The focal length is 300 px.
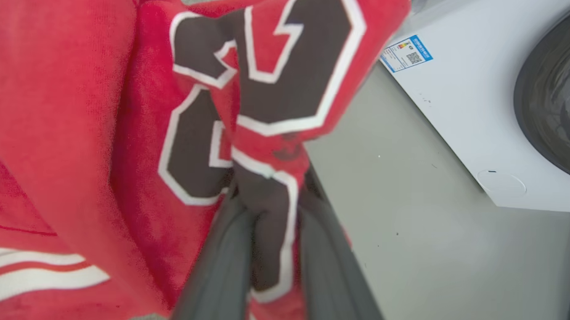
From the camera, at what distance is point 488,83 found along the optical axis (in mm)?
584

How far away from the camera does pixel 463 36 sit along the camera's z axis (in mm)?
554

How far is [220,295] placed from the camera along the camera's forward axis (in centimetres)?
6.1

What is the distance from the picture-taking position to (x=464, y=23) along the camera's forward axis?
53.8 centimetres

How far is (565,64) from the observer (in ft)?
1.481

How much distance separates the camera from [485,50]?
21.78 inches

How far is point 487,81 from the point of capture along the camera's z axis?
584mm

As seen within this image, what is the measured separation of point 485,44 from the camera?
0.551 metres

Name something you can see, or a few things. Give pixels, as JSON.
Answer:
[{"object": "white washing machine", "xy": [471, 120]}, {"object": "garment", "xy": [33, 101]}]
